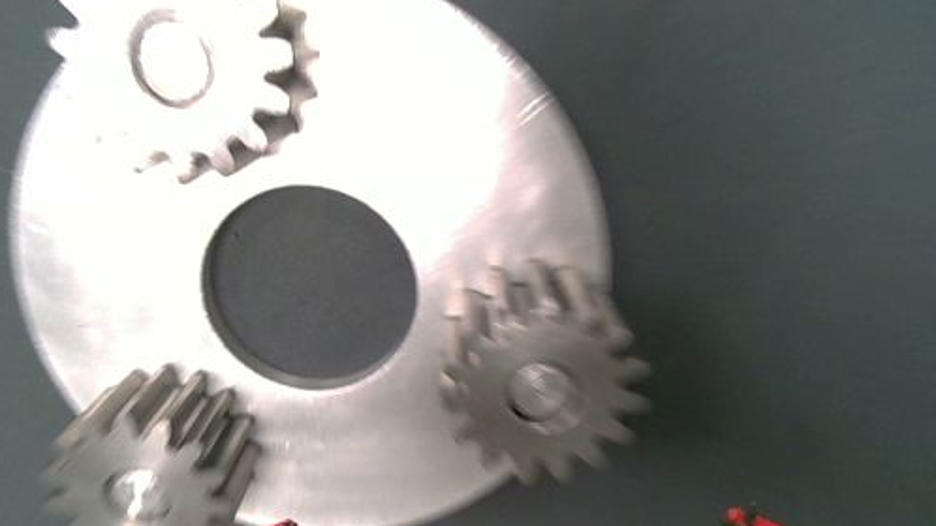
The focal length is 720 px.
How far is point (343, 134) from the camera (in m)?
0.15
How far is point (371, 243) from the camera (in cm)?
16.8
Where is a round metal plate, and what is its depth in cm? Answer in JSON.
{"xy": [429, 124], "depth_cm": 15.3}
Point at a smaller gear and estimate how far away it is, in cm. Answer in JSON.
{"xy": [538, 374], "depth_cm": 14.4}
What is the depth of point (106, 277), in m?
0.17
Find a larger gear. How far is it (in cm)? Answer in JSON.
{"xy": [170, 59], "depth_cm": 12.4}
